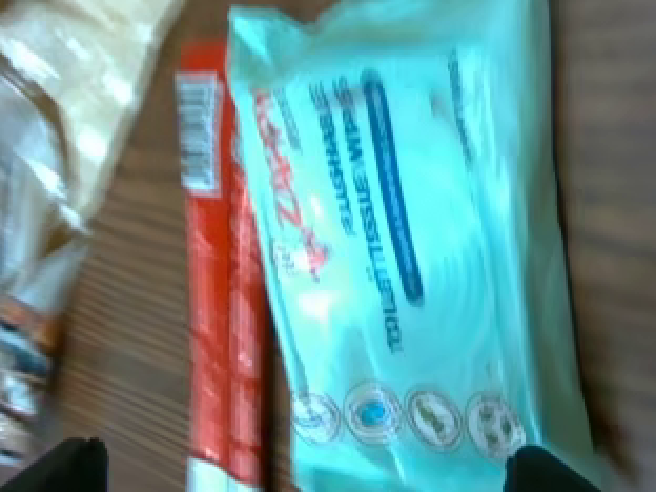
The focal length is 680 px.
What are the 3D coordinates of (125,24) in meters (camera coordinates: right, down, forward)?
(-0.061, -0.066, 0.200)

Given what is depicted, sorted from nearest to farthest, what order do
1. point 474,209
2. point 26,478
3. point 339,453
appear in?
1. point 26,478
2. point 474,209
3. point 339,453

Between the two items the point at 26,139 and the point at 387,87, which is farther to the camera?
the point at 26,139

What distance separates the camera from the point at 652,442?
0.146 meters

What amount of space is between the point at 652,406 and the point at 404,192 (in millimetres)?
69

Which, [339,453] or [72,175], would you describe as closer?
[339,453]

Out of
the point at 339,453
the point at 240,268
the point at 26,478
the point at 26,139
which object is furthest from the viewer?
the point at 26,139

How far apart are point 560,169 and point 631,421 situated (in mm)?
56

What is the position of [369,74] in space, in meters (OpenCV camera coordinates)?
(0.008, -0.035, 0.139)

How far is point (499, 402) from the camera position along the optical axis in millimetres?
142

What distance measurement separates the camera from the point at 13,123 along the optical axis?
21.8 centimetres

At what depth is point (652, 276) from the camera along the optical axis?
0.141 metres

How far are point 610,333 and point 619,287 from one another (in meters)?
0.010

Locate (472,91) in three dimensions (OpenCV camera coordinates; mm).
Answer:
(28, -30, 131)

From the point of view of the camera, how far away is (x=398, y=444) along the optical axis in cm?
15.6

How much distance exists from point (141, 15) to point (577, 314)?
146 mm

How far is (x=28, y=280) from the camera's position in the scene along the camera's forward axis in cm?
23.7

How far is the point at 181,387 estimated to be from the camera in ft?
0.736

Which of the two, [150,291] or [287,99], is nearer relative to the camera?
[287,99]

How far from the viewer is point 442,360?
14.6 centimetres

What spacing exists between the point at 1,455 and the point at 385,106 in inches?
8.36

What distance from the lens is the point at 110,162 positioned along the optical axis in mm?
226

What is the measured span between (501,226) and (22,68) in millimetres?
156
